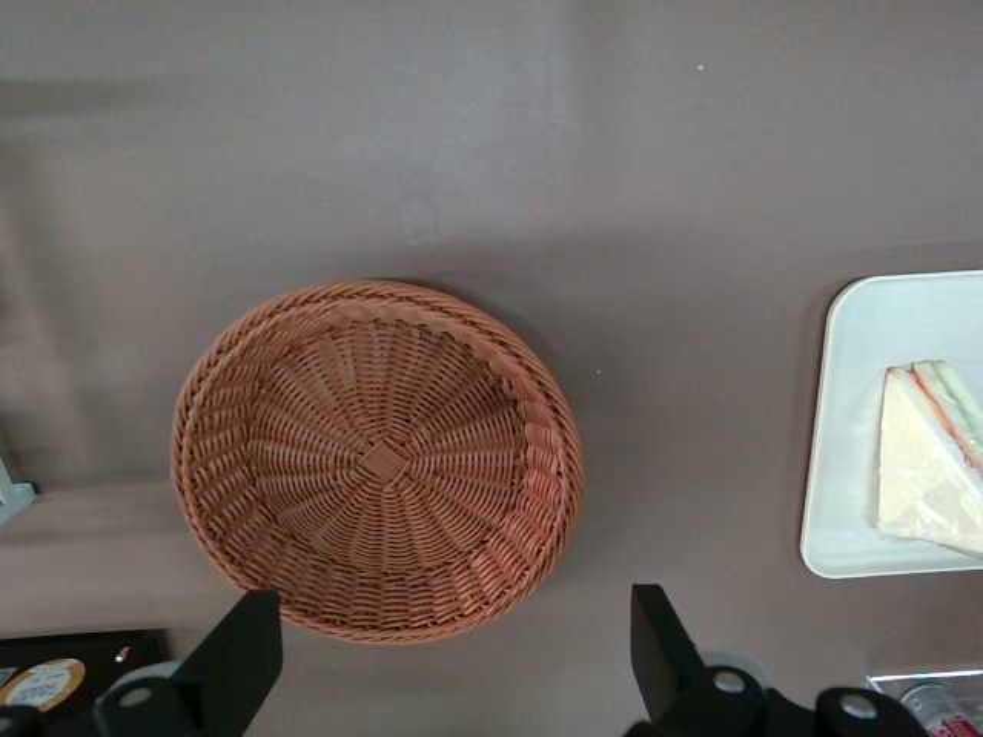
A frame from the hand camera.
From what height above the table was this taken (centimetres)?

It's 44.4 cm up.

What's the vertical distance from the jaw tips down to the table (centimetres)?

The tips are 30.5 cm up.

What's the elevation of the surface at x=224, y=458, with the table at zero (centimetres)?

It's 3.1 cm up.

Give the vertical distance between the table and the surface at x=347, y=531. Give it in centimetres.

Its height is 1.5 cm.

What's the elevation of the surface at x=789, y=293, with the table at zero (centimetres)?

It's 0.0 cm up.

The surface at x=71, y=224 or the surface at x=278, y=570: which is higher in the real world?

The surface at x=278, y=570 is higher.

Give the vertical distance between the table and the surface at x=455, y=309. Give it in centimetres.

Its height is 5.8 cm.

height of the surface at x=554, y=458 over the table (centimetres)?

It's 4.8 cm up.

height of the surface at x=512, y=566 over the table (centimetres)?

It's 4.4 cm up.

